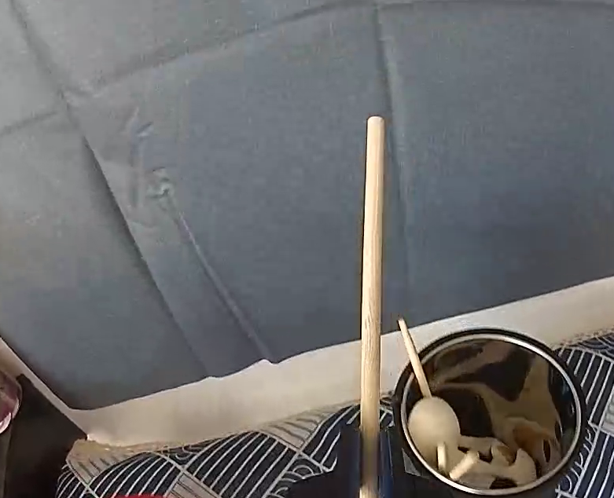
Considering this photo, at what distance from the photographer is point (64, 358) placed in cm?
41.6

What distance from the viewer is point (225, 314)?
40.6 cm

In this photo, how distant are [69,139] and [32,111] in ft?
0.109

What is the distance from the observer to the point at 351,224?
0.361 metres

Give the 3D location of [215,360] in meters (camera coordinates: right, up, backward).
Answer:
(-0.088, -0.104, -0.447)

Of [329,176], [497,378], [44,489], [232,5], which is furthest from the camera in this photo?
[44,489]

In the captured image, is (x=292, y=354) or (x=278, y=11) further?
(x=292, y=354)

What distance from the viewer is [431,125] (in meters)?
0.312

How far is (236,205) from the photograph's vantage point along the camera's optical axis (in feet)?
1.107

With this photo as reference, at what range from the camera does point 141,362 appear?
43.2 cm

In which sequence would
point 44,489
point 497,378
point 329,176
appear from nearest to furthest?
point 497,378
point 329,176
point 44,489

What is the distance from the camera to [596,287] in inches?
17.79

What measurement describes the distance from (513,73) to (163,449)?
0.436m

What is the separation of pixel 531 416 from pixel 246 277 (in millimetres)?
235

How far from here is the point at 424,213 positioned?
36.3 cm

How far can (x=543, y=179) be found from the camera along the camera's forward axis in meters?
0.352

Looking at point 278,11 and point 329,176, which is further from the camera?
point 329,176

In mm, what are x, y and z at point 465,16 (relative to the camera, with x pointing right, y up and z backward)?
(92, 147, -263)

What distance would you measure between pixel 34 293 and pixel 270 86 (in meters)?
0.256

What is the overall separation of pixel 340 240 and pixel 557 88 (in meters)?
0.199

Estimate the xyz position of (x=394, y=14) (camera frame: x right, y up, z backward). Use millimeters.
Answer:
(47, 141, -261)

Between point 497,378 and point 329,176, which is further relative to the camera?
point 329,176

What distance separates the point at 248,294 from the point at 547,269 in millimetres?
282
